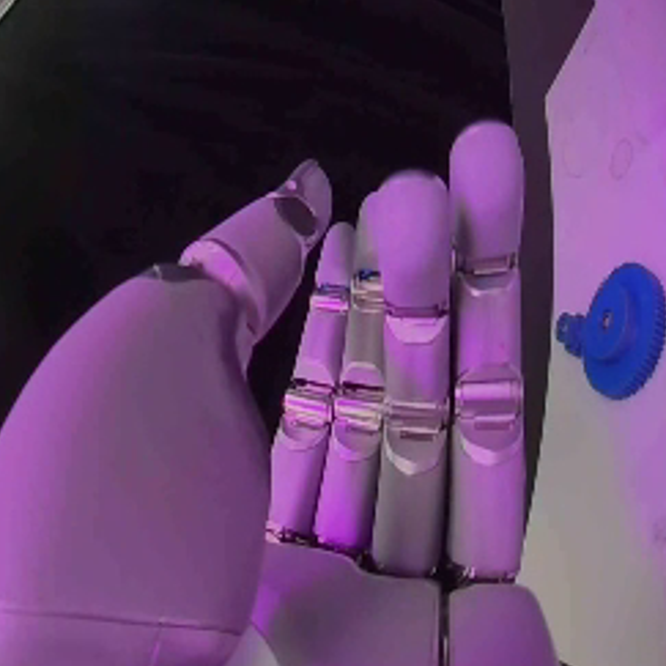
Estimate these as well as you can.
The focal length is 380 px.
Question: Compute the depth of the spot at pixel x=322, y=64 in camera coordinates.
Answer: 65.1 cm

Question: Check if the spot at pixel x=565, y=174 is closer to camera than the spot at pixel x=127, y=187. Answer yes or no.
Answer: yes

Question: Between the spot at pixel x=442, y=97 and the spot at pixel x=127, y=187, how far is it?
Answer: 60.3 cm

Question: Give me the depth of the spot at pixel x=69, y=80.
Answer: 65.7 cm

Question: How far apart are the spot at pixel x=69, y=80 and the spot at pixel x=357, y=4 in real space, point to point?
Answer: 69.2 cm

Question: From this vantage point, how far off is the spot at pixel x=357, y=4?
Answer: 69.5 cm

